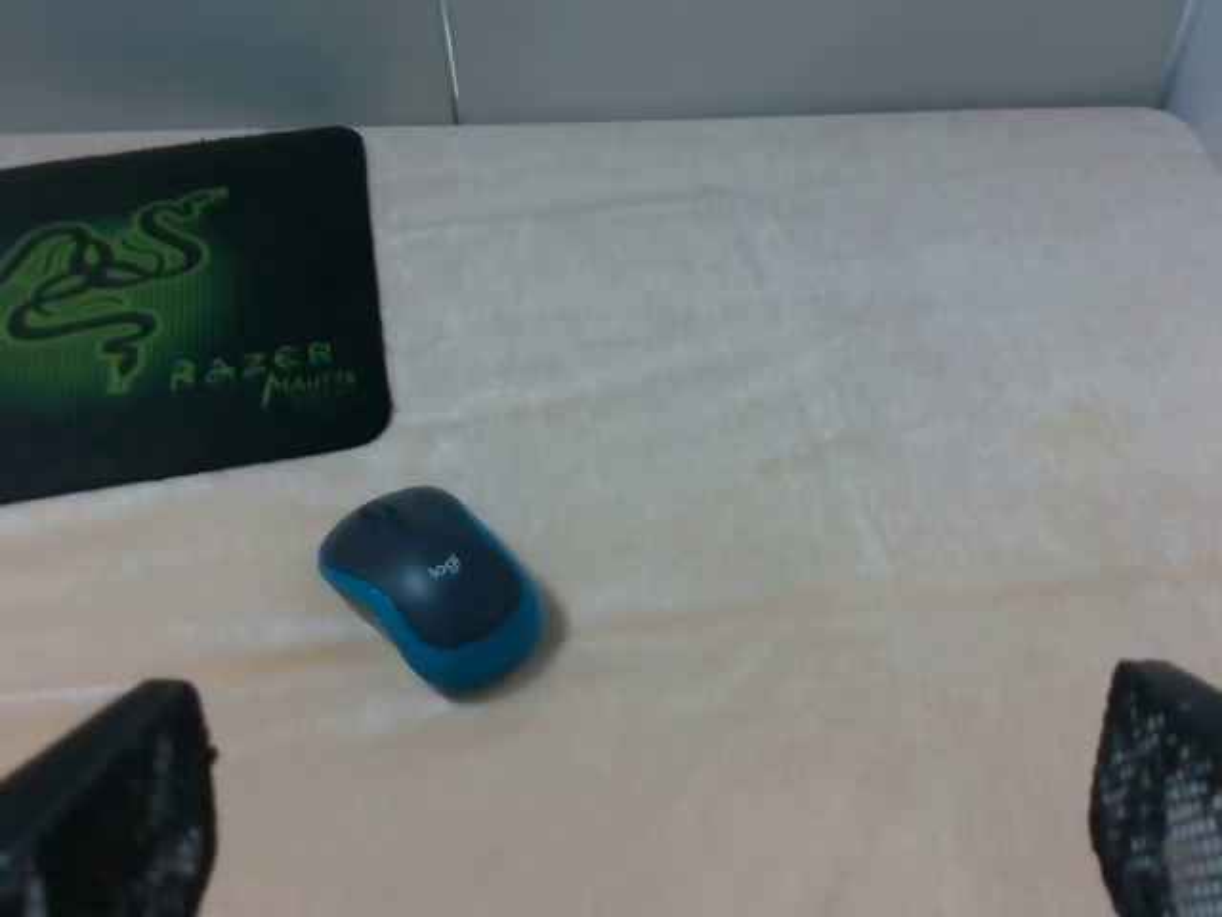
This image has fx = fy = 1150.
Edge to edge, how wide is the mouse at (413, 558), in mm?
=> 52 mm
